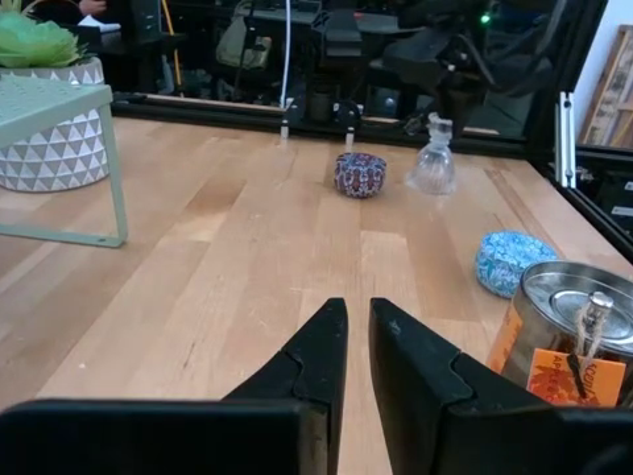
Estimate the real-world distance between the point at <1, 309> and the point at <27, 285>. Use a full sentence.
The direct distance between the point at <1, 309> and the point at <27, 285> works out to 3.0 centimeters.

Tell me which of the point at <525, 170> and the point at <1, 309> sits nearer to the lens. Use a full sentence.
Looking at the point at <525, 170> and the point at <1, 309>, what sits nearer the lens is the point at <1, 309>.

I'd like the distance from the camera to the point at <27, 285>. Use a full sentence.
The z-distance from the camera to the point at <27, 285> is 33.3 centimeters.

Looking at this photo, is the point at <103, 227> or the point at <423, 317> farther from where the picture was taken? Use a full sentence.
In this photo, of the point at <103, 227> and the point at <423, 317>, the more distant one is the point at <103, 227>.

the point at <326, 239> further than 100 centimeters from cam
No.

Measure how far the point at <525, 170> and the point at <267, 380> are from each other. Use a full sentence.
A straight line from the point at <525, 170> to the point at <267, 380> would be 71.7 centimeters long.

